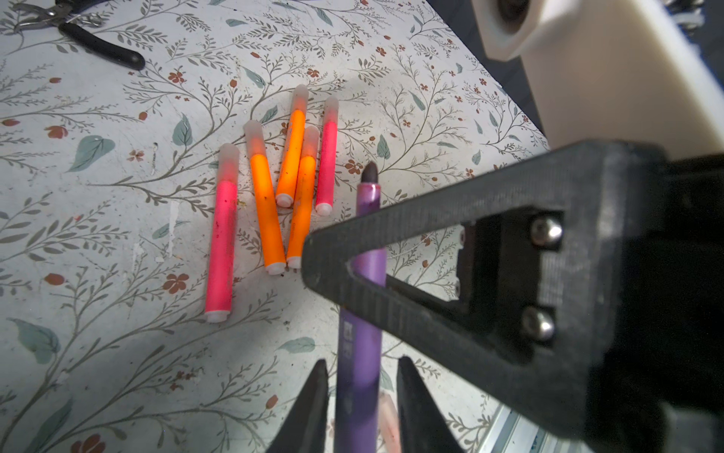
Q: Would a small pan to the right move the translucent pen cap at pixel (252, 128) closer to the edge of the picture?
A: Yes.
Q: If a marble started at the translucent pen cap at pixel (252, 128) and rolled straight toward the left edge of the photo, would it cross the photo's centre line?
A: No.
